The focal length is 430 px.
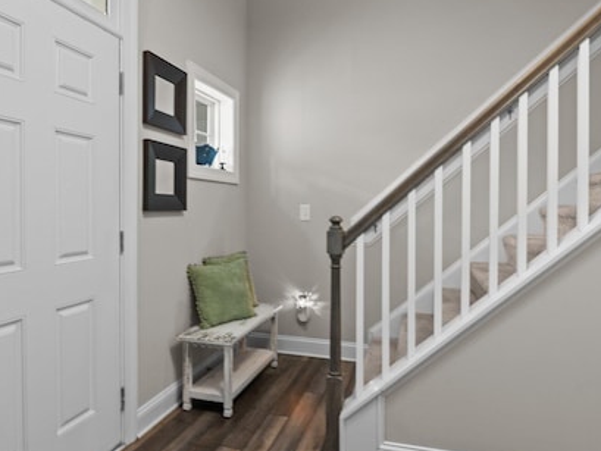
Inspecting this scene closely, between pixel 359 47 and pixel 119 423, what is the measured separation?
2.73 metres

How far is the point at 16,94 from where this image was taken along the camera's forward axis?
1500mm

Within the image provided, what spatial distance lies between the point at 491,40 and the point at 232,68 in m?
1.76

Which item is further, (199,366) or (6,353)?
(199,366)

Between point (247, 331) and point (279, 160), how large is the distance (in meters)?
1.35

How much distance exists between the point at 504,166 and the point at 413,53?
3.23 feet

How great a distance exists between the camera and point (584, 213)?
63.2 inches

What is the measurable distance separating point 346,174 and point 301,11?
1254mm

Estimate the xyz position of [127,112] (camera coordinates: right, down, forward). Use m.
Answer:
(-0.80, -0.53, 2.00)

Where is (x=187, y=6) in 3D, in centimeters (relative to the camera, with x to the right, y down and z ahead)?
(-66, -127, 250)

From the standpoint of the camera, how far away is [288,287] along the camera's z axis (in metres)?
3.27

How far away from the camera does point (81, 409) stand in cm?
182

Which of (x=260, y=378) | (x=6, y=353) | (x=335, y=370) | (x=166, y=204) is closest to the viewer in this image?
(x=6, y=353)

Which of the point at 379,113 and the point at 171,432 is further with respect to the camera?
the point at 379,113

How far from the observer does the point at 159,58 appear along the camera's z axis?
221 cm

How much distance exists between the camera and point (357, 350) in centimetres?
185

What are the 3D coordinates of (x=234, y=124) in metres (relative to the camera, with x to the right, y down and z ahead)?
(-0.48, -0.74, 3.12)

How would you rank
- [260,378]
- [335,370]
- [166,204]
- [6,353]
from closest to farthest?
[6,353] → [335,370] → [166,204] → [260,378]

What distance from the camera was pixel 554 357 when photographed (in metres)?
1.65

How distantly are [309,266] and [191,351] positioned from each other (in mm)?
1092

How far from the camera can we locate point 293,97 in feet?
10.6

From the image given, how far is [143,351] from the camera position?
217 centimetres

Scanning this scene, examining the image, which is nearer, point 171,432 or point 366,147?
point 171,432
